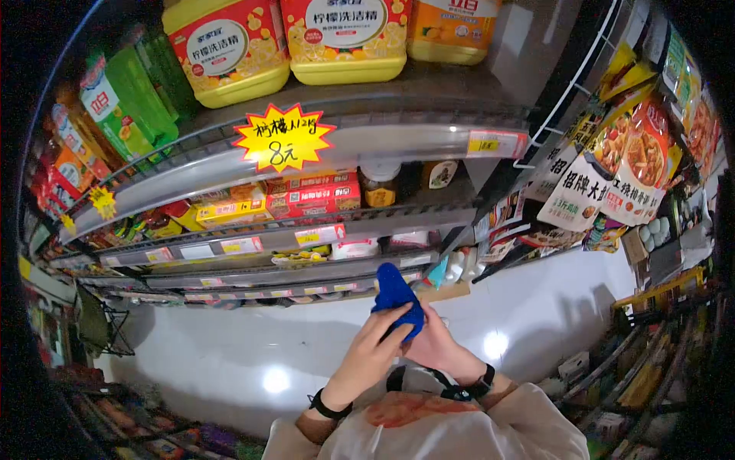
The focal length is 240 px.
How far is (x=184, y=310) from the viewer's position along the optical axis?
1610 mm

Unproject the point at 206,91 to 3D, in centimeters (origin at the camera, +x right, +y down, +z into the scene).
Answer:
(-22.0, -17.8, 21.0)

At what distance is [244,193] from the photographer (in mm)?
336

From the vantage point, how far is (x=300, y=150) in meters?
0.233

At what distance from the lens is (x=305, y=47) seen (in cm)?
20.0

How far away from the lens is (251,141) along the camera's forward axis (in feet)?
0.698

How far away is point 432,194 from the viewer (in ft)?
1.530

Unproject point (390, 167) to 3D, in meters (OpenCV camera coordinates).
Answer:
(0.023, -0.094, 0.354)

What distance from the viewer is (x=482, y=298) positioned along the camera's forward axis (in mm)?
1475

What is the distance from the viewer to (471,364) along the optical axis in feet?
1.023

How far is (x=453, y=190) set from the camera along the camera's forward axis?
0.459 m

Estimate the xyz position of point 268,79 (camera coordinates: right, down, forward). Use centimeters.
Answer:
(-13.4, -18.6, 23.0)

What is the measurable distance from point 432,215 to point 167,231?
585 mm
